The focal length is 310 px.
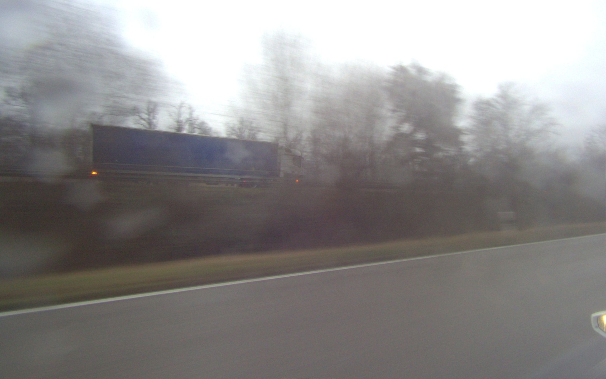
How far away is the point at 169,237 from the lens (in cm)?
867

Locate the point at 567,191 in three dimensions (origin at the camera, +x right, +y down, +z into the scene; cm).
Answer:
(1902, -1, 2256)

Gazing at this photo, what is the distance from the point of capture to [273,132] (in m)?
13.7

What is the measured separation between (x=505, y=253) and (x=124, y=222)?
9884mm

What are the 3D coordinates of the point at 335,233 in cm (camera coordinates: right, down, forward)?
(112, 148, 1158)

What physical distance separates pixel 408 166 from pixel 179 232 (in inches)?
402

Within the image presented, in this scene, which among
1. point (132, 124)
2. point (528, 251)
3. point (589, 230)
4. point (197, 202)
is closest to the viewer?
point (528, 251)

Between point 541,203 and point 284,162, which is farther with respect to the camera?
point 541,203

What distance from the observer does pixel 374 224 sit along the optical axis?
43.1ft

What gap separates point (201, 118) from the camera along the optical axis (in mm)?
10308

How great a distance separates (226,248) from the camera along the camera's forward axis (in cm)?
971

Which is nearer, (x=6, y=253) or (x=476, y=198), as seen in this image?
(x=6, y=253)

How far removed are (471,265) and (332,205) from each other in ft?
19.4

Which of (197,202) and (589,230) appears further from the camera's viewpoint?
(589,230)

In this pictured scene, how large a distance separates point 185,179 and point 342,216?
20.7ft

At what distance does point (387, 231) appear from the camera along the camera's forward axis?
13.1 metres

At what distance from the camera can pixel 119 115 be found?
1059cm

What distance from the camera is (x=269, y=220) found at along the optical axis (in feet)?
33.8

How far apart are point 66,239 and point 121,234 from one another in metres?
1.21

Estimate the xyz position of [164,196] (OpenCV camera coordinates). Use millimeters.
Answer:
(-4331, 131, 9582)

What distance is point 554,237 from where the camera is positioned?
426 inches

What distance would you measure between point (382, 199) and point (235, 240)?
7.15 meters

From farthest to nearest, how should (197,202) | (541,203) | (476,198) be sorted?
(541,203), (476,198), (197,202)
